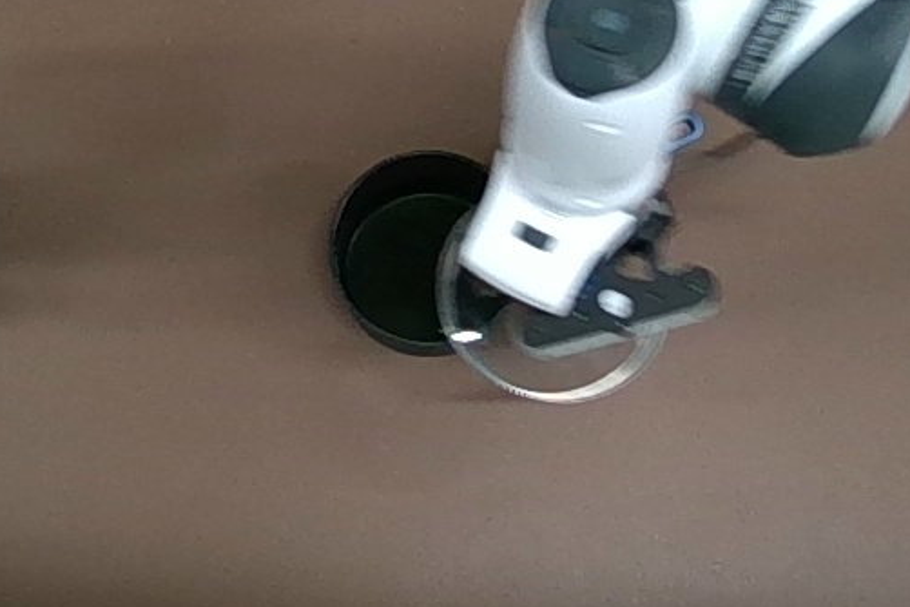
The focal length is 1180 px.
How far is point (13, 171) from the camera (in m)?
1.112
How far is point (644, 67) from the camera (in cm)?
53.4
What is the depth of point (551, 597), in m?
0.989
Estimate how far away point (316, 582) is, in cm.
99.4
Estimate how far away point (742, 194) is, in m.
1.105
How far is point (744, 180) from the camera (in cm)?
110.9
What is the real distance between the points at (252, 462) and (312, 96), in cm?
34.7
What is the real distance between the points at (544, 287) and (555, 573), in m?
0.441
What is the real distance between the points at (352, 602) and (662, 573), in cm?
26.2
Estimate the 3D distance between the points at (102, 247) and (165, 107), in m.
0.147
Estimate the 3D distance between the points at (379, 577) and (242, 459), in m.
0.155
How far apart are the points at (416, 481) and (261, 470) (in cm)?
13.4
